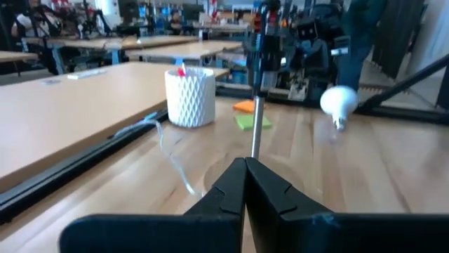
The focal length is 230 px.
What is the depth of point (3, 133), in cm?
49.8
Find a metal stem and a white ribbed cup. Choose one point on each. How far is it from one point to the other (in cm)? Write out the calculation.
Metal stem: at (259, 100), depth ≈ 26.2 cm
White ribbed cup: at (189, 88), depth ≈ 50.6 cm
Difference in the image plane ≈ 13.2 cm
Depth difference = 50.6 - 26.2 = 24.4 cm
Distance = sqrt(difference in the image plane^2 + depth difference^2) = sqrt(13.2^2 + 24.4^2) = 27.7 cm
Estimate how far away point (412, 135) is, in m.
0.536
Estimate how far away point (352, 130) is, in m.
0.554
